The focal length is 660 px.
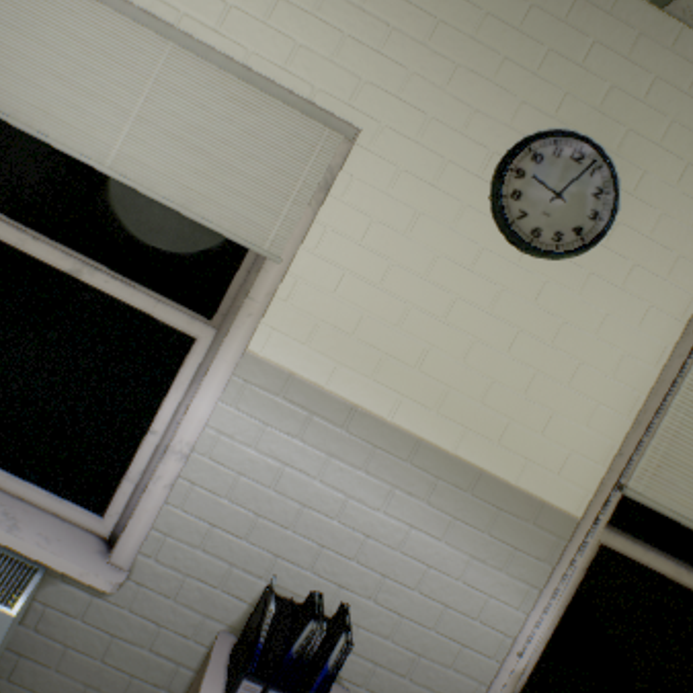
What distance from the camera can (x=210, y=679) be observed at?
216 centimetres

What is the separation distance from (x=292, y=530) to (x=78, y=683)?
0.91m

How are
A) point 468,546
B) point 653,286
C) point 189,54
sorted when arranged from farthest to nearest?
point 468,546
point 653,286
point 189,54

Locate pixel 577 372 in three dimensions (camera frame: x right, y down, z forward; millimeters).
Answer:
(825, 82, 2300)

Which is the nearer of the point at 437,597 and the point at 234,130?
the point at 234,130

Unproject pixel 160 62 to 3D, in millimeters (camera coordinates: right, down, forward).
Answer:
(-591, -921, 2070)

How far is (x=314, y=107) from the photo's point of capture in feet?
6.82

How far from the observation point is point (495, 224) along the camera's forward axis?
2.21 m

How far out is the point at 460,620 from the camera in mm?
2441

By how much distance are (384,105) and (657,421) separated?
147cm

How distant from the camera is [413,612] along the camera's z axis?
95.8 inches

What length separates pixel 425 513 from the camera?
238 cm

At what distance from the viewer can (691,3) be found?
6.40 ft

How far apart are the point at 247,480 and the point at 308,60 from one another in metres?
1.45

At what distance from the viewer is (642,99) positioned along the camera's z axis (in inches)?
84.5

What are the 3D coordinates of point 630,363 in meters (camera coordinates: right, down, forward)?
(1.02, 0.05, 2.30)

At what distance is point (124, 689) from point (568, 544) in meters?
1.64

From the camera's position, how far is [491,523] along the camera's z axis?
2386 millimetres

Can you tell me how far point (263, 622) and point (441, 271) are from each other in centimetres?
125

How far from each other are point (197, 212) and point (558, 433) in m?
1.46

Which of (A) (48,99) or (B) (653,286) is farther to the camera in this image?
(B) (653,286)

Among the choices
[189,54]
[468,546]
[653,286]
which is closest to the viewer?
[189,54]

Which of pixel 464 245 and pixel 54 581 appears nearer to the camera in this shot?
pixel 464 245
